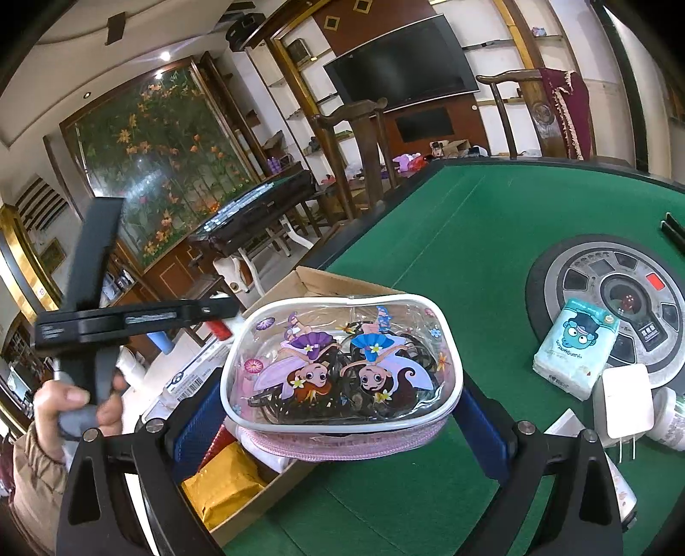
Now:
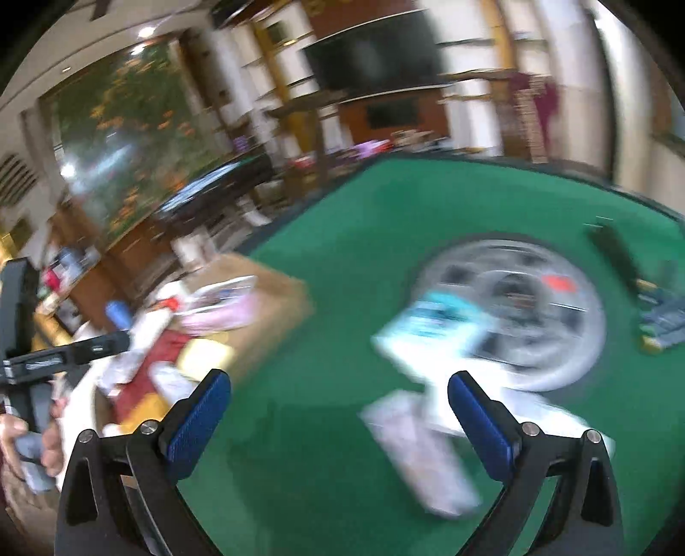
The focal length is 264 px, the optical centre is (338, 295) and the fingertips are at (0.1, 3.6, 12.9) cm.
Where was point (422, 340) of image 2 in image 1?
[576, 351]
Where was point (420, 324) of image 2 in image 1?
[569, 334]
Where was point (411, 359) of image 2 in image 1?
[573, 374]
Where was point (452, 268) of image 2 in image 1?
[570, 274]
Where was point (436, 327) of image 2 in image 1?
[583, 335]
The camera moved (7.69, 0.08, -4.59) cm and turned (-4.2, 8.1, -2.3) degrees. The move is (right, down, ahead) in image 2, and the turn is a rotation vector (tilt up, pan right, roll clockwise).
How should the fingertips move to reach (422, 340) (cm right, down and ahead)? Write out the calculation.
Match in image 1: (576, 351)
Lens distortion: too large to triangulate
Estimated depth ≈ 19.3 cm
Right of the camera ≈ 6.4 cm
Down from the camera ≈ 3.4 cm
From the fingertips = (right, down, depth) − fingertips = (6.4, 3.4, 19.3) − (0.1, 3.6, 12.9) = (6.3, -0.2, 6.4) cm
If I closed now, would that point be between the fingertips? no
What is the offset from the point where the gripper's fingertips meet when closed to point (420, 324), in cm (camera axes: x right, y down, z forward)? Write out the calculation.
Match in image 1: (569, 334)
Lens distortion: too large to triangulate
Estimated depth ≈ 20.4 cm
Right of the camera ≈ 6.6 cm
Down from the camera ≈ 2.3 cm
From the fingertips = (right, down, depth) − fingertips = (6.6, 2.3, 20.4) − (0.1, 3.6, 12.9) = (6.5, -1.3, 7.5) cm
If I closed now, would that point be between the fingertips? no
